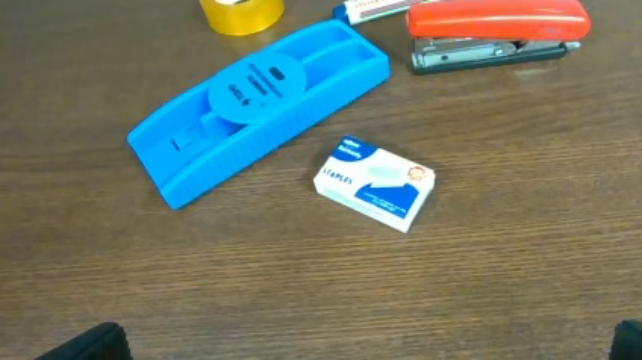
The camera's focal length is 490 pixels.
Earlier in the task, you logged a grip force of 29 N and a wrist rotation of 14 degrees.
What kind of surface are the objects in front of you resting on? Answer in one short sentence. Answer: They are resting on a brown wood-grain surface.
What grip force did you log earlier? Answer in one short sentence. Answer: I logged a grip force of 29 N.
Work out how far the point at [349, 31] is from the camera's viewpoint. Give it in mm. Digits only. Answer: 292
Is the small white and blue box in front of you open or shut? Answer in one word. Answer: Shut
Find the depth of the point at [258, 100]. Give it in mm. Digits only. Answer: 264
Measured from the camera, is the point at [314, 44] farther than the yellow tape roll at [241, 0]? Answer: no
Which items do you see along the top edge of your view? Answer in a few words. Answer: Yellow tape roll, marker, red stapler
